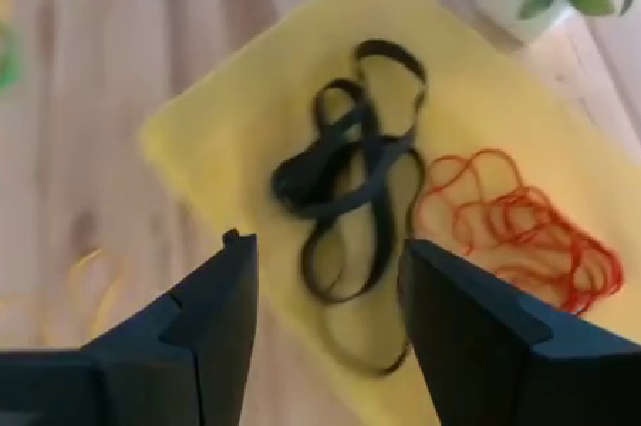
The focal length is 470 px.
[request] Would you need to slide right to line up with the yellow translucent bin near (222, 134)? (Y/N)
[reply] N
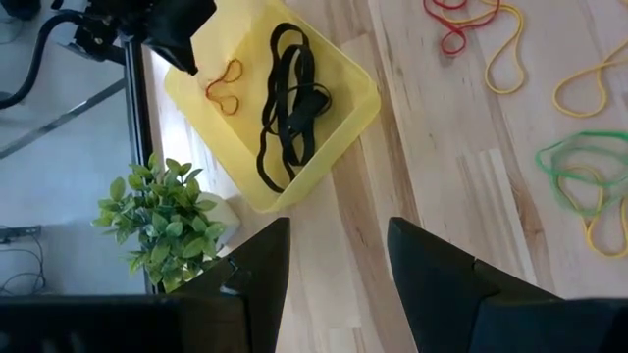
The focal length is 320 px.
[request] Would you need to slide right to line up with the shallow translucent yellow plastic bin near (232, 37)? (Y/N)
[reply] N
